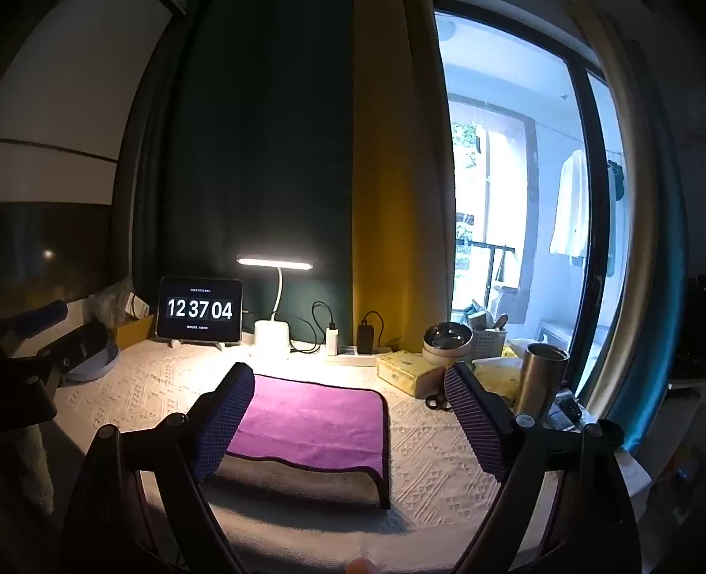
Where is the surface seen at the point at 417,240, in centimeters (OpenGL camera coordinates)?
(16.3, 11.4, -63.8)

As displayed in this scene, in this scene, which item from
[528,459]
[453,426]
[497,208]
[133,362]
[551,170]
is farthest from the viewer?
[497,208]

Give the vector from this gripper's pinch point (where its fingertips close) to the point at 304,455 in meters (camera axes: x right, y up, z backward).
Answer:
(-0.067, -0.201, -0.203)

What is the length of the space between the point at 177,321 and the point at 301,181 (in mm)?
502

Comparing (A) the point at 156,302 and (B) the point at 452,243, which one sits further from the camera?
(A) the point at 156,302

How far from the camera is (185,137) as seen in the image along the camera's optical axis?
24.30 inches

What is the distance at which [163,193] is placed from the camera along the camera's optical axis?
2.161 feet

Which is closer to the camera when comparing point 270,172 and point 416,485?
point 416,485

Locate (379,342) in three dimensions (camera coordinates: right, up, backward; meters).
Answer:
(0.079, -0.149, -0.730)

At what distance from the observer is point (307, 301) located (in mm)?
716

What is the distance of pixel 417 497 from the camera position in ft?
0.86

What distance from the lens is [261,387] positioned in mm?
503

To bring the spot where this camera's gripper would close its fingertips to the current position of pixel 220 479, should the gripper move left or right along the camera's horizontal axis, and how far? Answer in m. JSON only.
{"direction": "left", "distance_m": 0.159}

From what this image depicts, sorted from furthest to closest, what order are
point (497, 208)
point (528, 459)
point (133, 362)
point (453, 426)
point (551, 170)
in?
point (497, 208) → point (551, 170) → point (133, 362) → point (453, 426) → point (528, 459)

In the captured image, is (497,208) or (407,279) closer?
(407,279)

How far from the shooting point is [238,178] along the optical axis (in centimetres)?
67.3

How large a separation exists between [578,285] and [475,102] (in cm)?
191.0

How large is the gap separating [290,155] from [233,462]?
2.218ft

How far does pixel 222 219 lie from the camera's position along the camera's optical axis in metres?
0.69

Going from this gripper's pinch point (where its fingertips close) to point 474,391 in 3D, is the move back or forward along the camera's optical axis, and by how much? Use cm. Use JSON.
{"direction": "back", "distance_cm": 4.0}

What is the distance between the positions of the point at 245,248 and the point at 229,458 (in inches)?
21.98

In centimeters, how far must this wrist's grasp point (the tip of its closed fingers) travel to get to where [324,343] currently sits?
61.9

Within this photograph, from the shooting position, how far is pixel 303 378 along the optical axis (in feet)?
1.88

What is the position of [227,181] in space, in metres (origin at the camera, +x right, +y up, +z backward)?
(-0.348, 0.302, -0.671)

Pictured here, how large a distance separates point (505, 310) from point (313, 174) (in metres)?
2.21

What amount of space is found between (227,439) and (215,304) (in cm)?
68.3

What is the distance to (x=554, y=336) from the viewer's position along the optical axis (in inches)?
74.94
